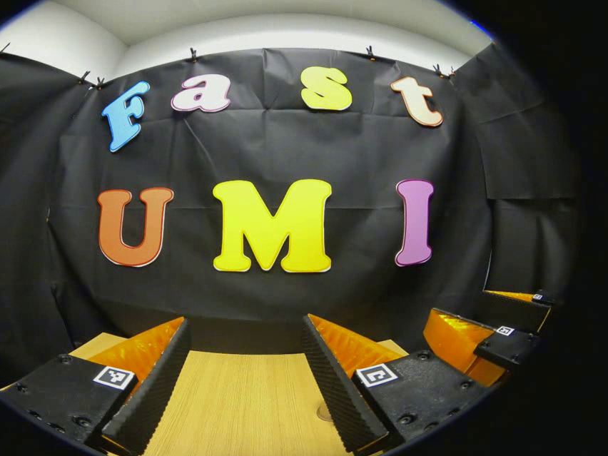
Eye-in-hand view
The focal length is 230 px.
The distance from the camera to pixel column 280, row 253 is 17 inches.
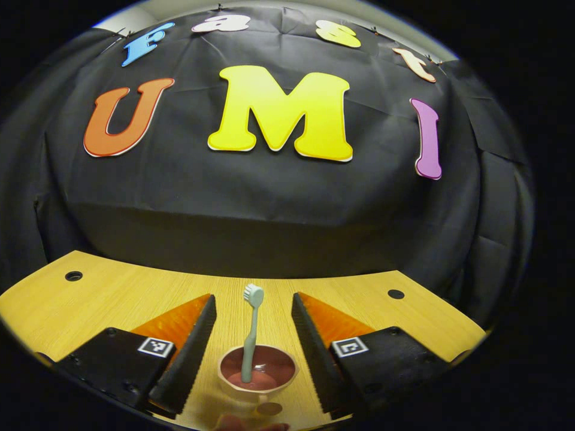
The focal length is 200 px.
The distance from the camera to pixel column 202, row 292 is 13 inches.
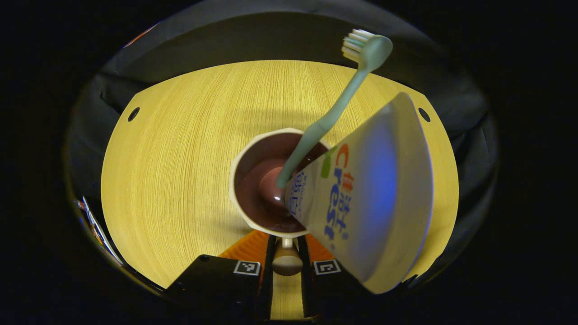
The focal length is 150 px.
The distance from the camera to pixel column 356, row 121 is 12 inches.
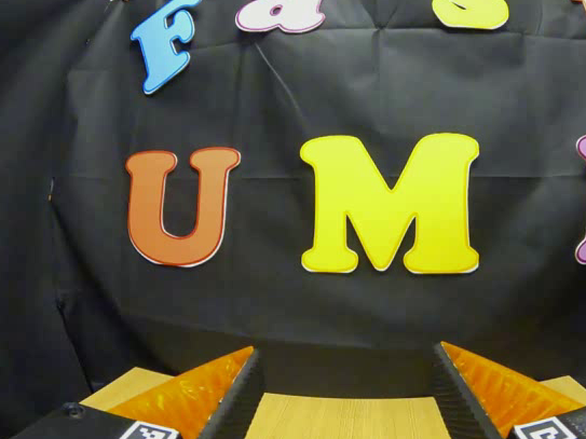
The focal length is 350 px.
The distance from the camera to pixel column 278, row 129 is 18 inches.
